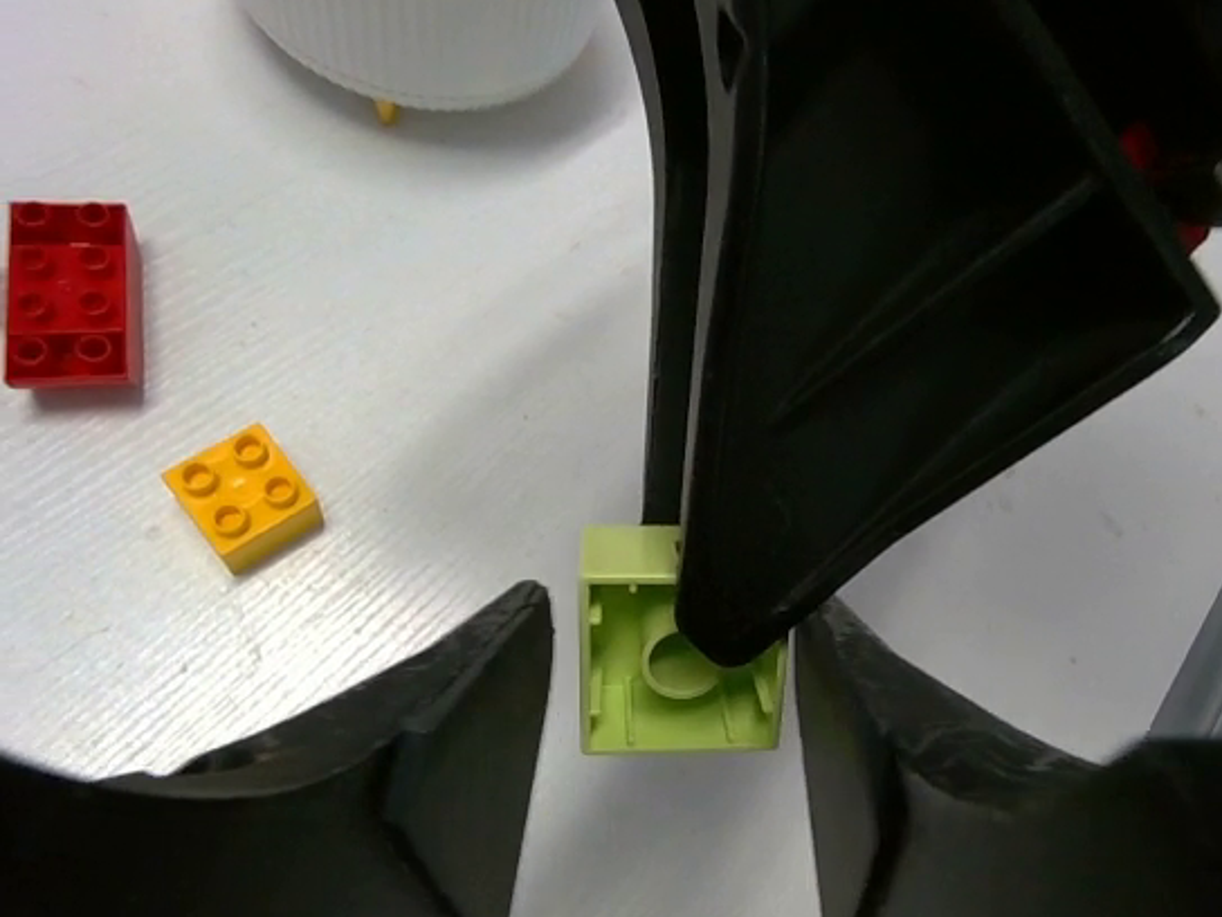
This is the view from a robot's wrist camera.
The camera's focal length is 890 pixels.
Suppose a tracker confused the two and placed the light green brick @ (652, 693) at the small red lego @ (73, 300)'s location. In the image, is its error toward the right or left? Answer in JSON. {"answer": "left"}
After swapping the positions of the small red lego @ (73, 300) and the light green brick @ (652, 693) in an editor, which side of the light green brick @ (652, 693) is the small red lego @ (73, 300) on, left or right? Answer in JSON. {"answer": "right"}
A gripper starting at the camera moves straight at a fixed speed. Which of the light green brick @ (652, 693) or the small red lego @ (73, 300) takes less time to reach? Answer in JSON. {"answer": "the light green brick"}
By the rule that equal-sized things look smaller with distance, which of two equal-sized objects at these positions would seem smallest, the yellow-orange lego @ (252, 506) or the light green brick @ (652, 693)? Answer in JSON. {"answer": "the yellow-orange lego"}
